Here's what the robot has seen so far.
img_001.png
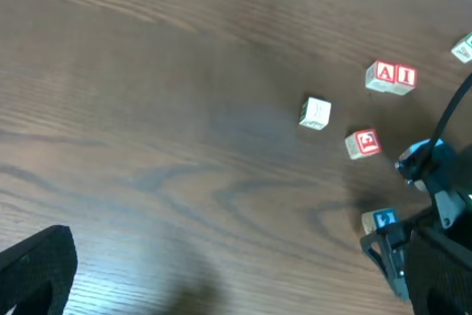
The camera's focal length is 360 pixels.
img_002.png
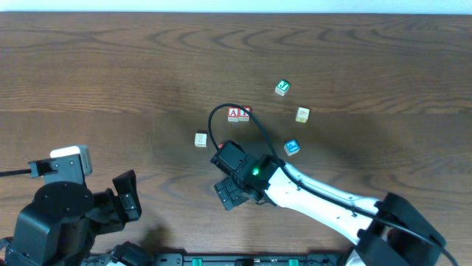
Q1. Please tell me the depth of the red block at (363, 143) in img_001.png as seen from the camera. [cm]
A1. 45.4 cm

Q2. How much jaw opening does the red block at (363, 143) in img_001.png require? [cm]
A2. 3.8 cm

